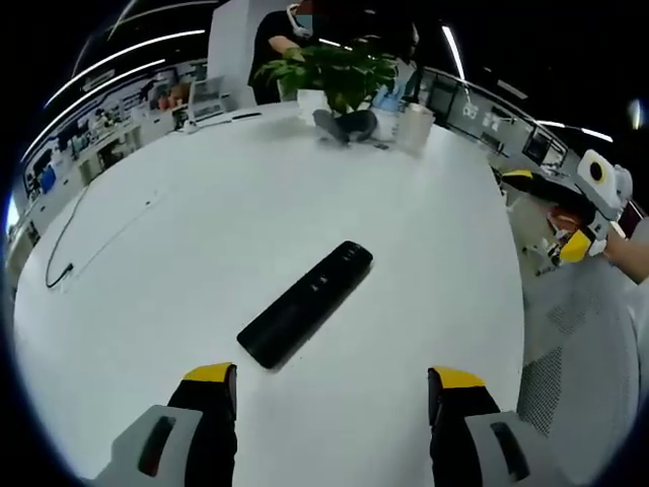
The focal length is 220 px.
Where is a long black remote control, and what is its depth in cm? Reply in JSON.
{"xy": [278, 330], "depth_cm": 15.8}
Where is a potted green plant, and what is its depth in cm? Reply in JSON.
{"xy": [350, 78], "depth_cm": 38.6}
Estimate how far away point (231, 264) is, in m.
0.21
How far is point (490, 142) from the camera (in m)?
4.00
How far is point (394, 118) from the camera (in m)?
0.48
